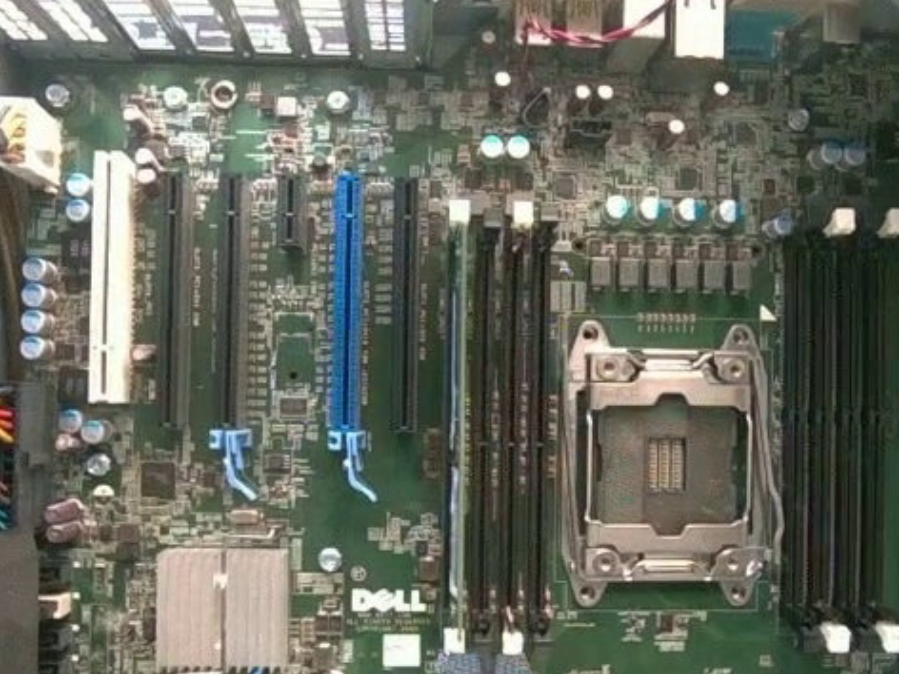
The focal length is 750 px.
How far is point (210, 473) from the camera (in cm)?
27.0
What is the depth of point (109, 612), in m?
0.268
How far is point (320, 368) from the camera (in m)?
0.273
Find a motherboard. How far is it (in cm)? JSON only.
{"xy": [442, 370], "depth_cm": 27.5}
